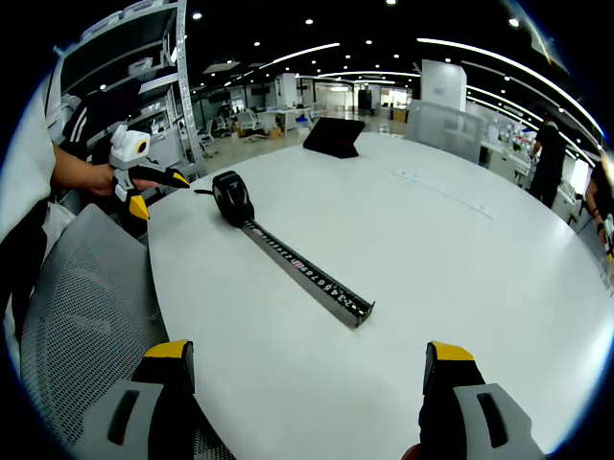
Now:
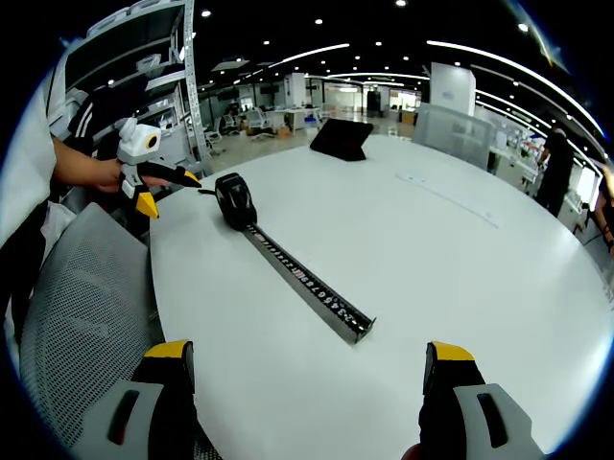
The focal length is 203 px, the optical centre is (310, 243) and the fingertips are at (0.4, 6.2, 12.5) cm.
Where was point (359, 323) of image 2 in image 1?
[359, 307]
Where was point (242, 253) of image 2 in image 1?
[240, 248]
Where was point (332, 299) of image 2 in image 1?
[331, 286]
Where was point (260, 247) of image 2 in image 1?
[259, 241]
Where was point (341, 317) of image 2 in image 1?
[341, 303]
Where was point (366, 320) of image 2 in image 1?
[365, 304]
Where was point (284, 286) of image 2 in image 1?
[284, 277]
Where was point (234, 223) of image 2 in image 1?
[232, 220]
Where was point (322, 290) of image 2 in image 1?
[322, 279]
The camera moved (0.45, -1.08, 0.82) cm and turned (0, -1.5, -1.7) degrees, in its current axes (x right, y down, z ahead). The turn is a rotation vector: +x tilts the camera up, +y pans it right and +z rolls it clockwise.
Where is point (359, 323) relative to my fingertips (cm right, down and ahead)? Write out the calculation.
Match in image 1: (359, 307)
Lens distortion: too large to triangulate
Depth ≈ 17.8 cm
Right of the camera ≈ 4.7 cm
Down from the camera ≈ 7.5 cm
From the fingertips = (right, down, depth) − fingertips = (4.7, 7.5, 17.8) − (0.4, 6.2, 12.5) = (4.3, 1.3, 5.3) cm
Would the fingertips close on that exact spot? no
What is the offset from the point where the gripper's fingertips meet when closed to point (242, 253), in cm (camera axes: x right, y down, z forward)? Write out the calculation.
Match in image 1: (240, 248)
Lens distortion: small
Without the rotation = (240, 248) rotated by (0, 1.5, 1.7) degrees = (246, 246)
Disparity in y = 246 − 253 = -7 px, too small to triangulate
Depth ≈ 28.5 cm
Right of the camera ≈ -9.9 cm
Down from the camera ≈ 1.4 cm
From the fingertips = (right, down, depth) − fingertips = (-9.9, 1.4, 28.5) − (0.4, 6.2, 12.5) = (-10.3, -4.8, 16.0) cm
Would the fingertips close on that exact spot? no
